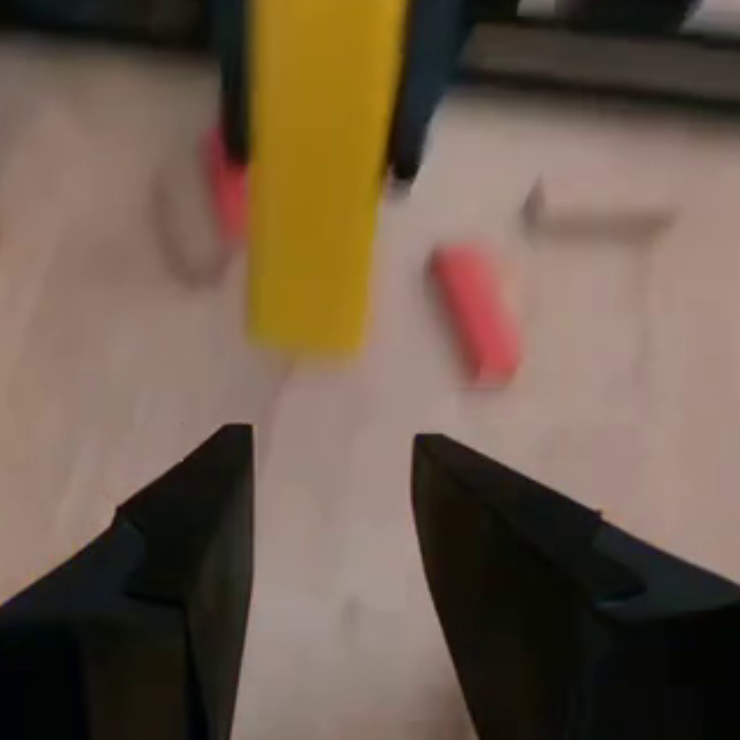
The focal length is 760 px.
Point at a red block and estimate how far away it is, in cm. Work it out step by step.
Location: (485, 332)
Edges: (453, 244), (505, 381)
Size in the image = √((505 - 453)² + (381 - 244)²) = 147 px
Actual size ≈ 8.0 cm
Depth = focal length · actual size / size in the image = 760 · 8.0 / 147 = 41.4 cm
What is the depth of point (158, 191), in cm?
44.8
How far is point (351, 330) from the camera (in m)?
0.15
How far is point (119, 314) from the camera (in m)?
0.41
